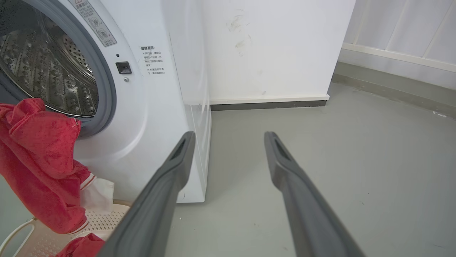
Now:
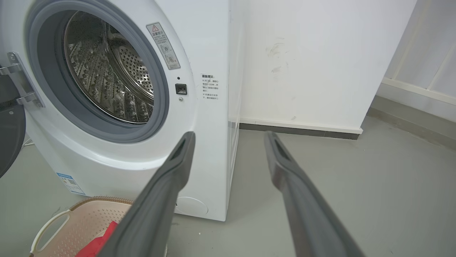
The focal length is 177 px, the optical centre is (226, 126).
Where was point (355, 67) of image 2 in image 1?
[315, 34]
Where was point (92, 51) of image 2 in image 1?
[30, 44]
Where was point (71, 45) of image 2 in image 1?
[2, 40]
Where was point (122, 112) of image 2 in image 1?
[78, 108]
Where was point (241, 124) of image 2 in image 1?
[212, 106]
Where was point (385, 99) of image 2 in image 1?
[348, 64]
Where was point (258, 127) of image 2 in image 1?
[230, 107]
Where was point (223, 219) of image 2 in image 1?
[202, 200]
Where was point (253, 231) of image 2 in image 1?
[233, 206]
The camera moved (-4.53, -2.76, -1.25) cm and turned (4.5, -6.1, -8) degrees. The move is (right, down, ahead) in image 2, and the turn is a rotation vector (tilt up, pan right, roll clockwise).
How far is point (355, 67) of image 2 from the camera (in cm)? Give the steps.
Same point in image 1: (315, 34)
Lens distortion: small
Corrected for the turn = (315, 34) rotated by (-4.5, 6.1, 8) degrees = (348, 60)
Parallax in x = 348 - 355 = -7 px, too small to triangulate
Estimated depth ≈ 79.7 cm
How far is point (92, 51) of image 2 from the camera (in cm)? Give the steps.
Same point in image 1: (30, 44)
Lens distortion: too large to triangulate
Estimated depth ≈ 63.3 cm
